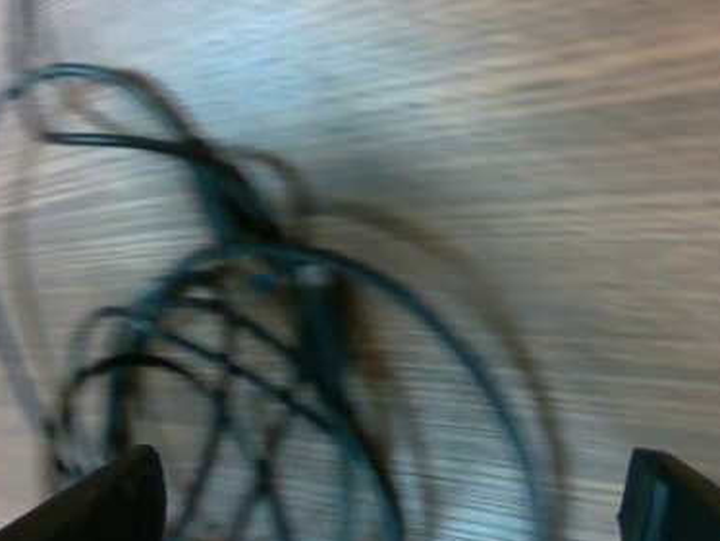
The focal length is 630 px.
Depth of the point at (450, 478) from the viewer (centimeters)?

16.1 cm.

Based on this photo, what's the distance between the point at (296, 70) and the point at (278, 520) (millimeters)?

133 mm.

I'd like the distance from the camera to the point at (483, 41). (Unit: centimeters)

13.8 cm.

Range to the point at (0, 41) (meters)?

0.234 m.

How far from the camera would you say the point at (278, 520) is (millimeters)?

196 mm.

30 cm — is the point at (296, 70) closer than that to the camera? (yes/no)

Yes.

